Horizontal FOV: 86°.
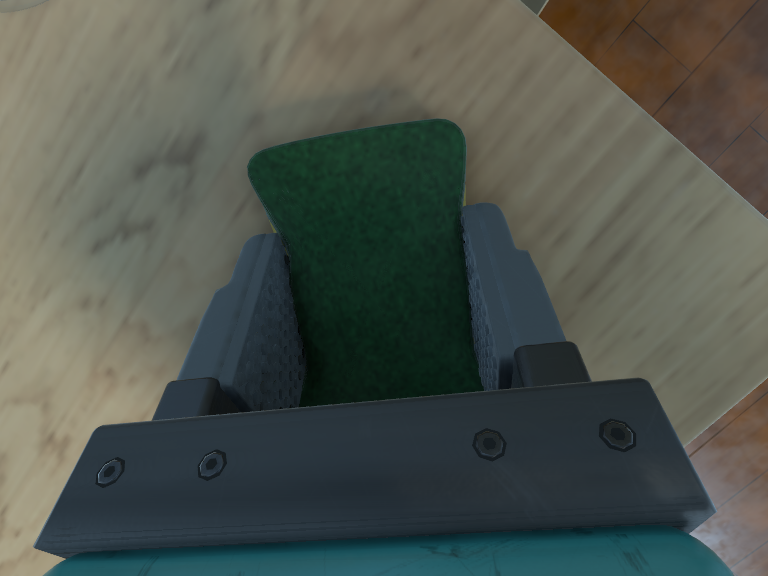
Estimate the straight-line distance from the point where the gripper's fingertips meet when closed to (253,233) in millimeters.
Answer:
53

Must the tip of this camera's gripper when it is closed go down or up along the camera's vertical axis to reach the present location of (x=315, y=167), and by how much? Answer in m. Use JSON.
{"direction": "up", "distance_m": 0.026}

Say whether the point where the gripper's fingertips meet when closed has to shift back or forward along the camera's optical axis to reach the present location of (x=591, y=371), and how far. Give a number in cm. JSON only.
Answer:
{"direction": "forward", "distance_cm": 2.2}

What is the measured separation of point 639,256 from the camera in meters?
0.142

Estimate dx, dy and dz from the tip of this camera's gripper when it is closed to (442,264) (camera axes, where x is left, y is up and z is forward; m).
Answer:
(-0.018, 0.000, -0.014)

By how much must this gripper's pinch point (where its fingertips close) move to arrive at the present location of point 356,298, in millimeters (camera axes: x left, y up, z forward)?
(6, -10, -10)

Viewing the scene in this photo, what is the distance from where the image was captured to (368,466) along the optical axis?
61 millimetres

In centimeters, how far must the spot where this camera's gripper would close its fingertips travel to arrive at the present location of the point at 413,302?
1.9

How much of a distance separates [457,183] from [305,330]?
62mm

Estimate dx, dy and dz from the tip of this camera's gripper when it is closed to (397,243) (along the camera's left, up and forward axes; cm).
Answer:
(-0.5, 0.6, -1.5)

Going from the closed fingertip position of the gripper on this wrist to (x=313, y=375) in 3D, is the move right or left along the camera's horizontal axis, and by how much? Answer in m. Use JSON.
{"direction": "left", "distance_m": 0.021}

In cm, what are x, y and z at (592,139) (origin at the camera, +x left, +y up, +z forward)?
(-6.8, 4.9, 13.5)

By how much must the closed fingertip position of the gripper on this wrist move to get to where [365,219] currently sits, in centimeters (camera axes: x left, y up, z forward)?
(0.4, 1.2, -1.5)

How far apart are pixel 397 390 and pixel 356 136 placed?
7.5cm

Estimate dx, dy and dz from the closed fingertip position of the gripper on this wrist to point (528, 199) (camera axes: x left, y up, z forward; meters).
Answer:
(-0.051, 0.023, 0.010)

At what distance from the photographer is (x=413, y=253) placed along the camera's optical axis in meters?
0.117

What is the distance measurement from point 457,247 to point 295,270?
0.157 ft

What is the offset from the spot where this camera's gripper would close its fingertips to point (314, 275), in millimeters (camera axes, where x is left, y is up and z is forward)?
(19, -3, -10)

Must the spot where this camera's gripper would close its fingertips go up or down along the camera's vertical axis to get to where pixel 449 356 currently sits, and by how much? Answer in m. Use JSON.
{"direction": "down", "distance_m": 0.028}

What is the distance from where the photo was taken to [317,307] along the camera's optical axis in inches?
4.85
